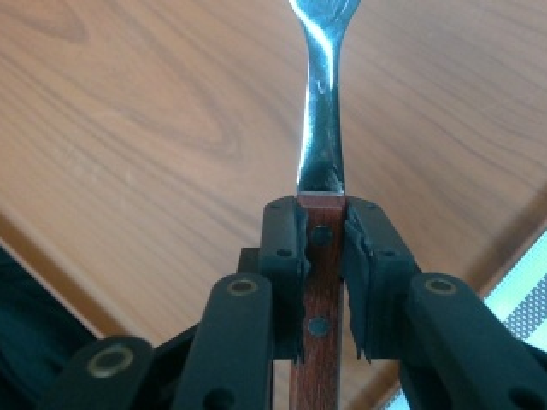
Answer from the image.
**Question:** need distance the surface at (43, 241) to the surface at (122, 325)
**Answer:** 6.7cm

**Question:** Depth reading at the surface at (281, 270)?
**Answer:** 7.6cm

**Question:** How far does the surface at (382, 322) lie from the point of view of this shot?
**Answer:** 7.7cm

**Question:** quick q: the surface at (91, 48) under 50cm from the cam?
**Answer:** yep

